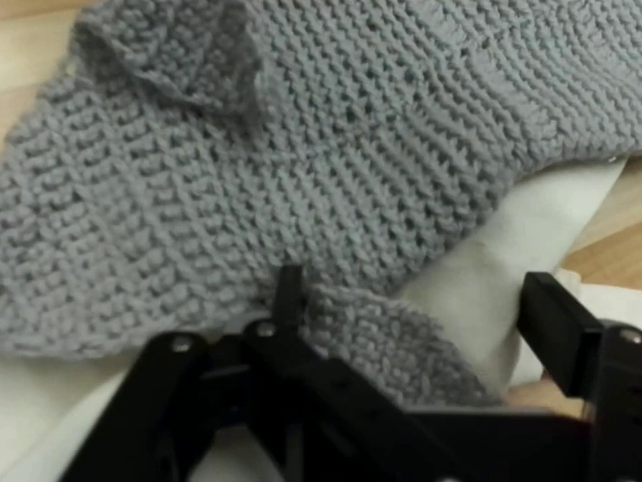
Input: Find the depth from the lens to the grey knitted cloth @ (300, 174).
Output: approximately 6.9 in
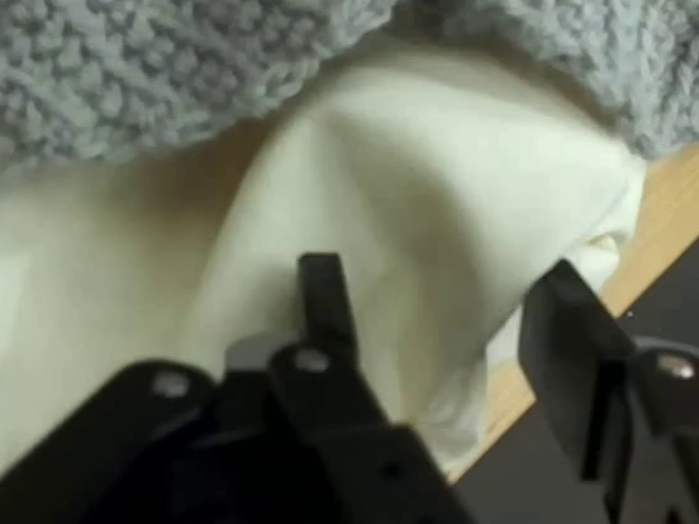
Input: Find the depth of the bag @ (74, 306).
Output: approximately 7.5 in
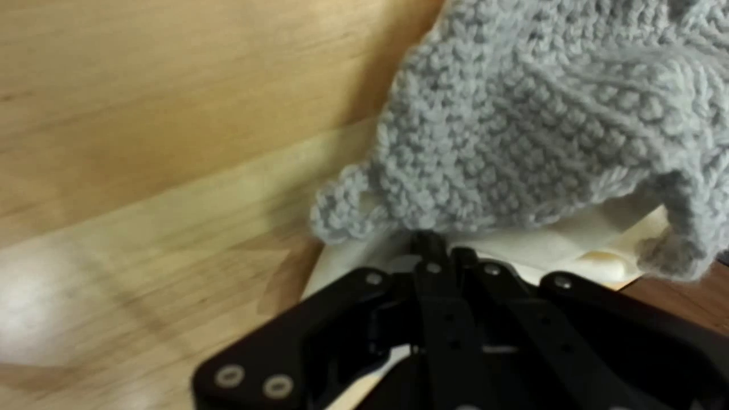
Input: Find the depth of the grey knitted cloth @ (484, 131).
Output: approximately 5.5 in
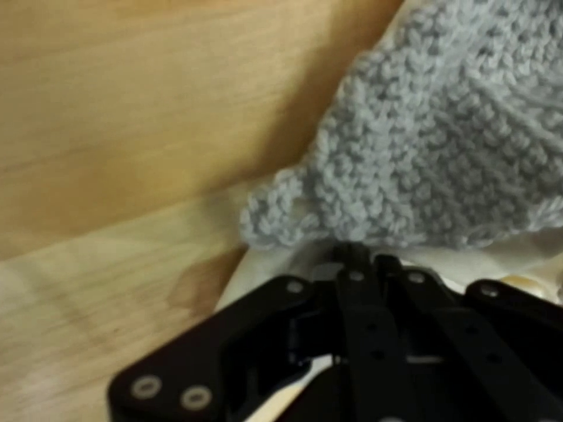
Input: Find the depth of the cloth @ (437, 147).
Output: approximately 5.5 in
